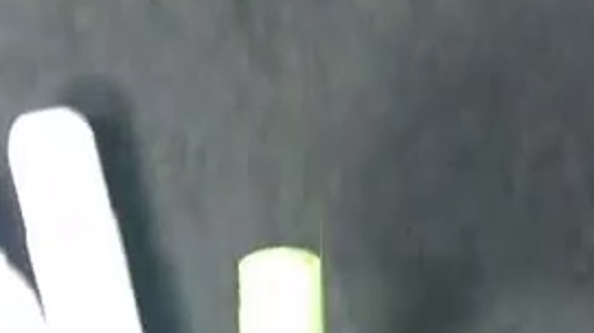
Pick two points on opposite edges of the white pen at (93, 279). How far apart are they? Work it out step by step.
True span ~ 1.3 cm
Endpoints: (41, 291), (131, 271)
Apparent span = sqrt((131 - 41)**2 + (291 - 271)**2) = 92 px
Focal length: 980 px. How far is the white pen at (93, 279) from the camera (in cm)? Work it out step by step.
Depth = focal length * true span / apparent span = 980 * 1.3 / 92 = 13.8 cm
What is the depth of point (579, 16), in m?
0.137
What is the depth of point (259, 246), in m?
0.147
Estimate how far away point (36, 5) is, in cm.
13.9
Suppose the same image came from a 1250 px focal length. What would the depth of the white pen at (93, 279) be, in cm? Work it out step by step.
Depth = focal length * true span / apparent span = 1250 * 1.3 / 92 = 17.7 cm
